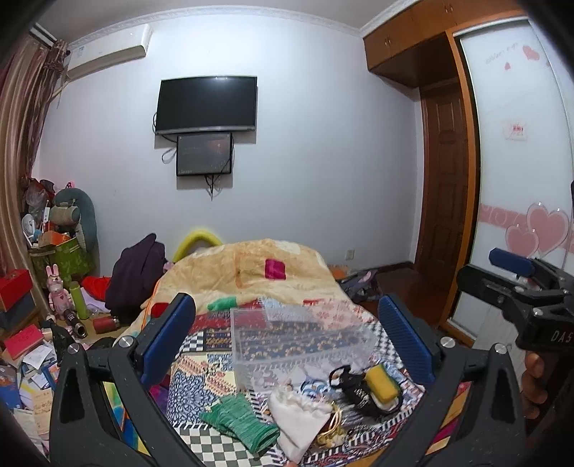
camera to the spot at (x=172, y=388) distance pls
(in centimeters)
approx. 26.9 centimeters
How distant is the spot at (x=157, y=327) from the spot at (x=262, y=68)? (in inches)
approx. 73.4 inches
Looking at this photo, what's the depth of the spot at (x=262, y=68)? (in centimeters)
approx. 138.0 centimeters
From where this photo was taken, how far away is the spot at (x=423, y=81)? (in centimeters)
approx. 152.8 centimeters
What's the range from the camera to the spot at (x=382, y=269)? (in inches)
approx. 84.5 inches
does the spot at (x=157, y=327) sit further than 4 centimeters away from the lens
yes
